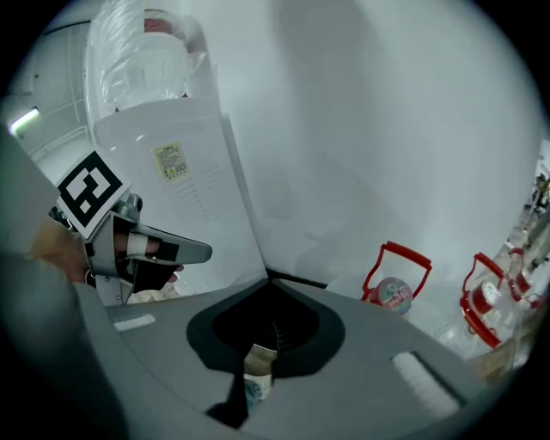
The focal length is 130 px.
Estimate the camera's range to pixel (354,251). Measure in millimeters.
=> 375 mm
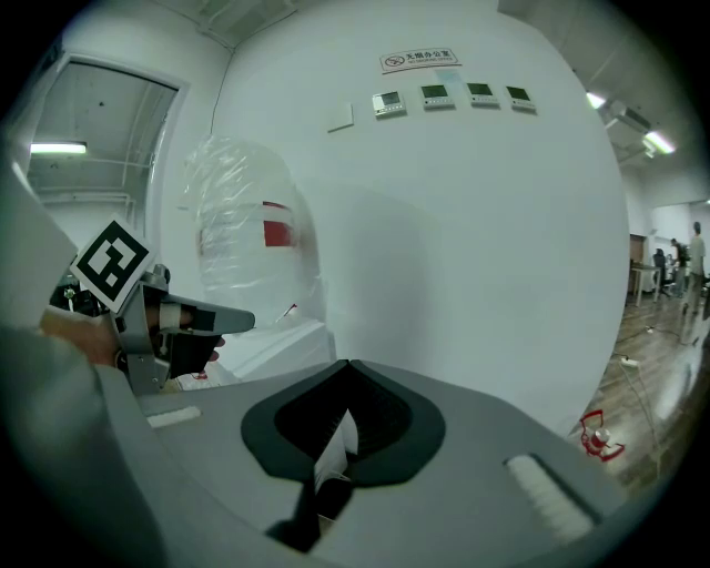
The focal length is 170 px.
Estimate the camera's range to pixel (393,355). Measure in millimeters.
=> 451 mm
